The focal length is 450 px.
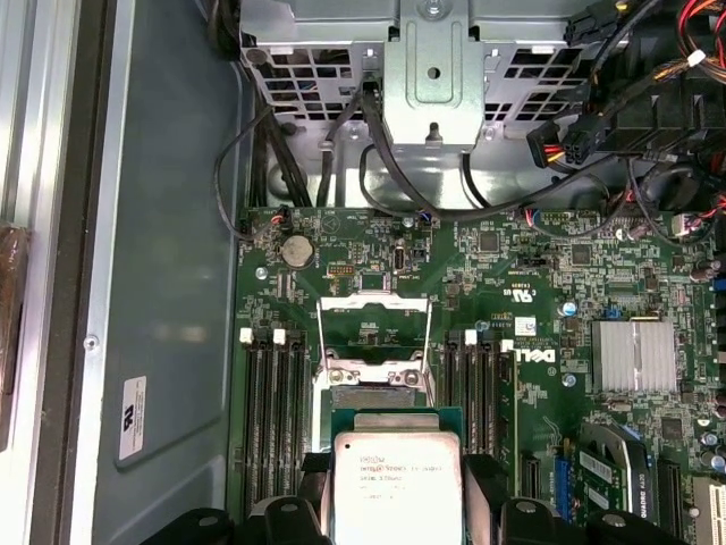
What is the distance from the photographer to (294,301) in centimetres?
29.0

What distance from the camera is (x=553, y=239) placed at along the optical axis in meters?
0.286

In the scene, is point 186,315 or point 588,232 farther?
point 588,232

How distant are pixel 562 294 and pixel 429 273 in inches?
3.33

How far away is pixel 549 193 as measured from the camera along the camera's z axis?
275mm

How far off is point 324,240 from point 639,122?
0.184 meters

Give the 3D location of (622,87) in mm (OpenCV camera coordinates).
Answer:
(123, -90, 210)

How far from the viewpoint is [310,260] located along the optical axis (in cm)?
28.9

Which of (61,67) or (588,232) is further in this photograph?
(61,67)

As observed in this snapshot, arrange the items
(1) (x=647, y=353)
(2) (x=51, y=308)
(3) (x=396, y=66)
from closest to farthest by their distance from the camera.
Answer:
1. (2) (x=51, y=308)
2. (3) (x=396, y=66)
3. (1) (x=647, y=353)

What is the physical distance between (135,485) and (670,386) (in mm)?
286

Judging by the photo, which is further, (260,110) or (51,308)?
(260,110)

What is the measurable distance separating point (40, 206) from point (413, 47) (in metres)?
0.292

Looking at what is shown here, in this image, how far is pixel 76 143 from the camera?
0.148 metres

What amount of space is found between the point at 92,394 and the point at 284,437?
15.7 cm

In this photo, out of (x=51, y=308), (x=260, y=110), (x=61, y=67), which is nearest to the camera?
(x=51, y=308)

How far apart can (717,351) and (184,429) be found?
1.027 feet

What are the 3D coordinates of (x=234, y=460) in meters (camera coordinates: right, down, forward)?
(-0.081, 0.114, 0.279)

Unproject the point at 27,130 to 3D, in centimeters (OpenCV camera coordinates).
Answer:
(-25.4, -11.2, 33.5)

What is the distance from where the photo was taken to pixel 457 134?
213mm

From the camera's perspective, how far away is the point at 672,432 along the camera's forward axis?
269 mm

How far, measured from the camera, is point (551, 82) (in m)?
0.253

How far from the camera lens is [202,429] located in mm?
246
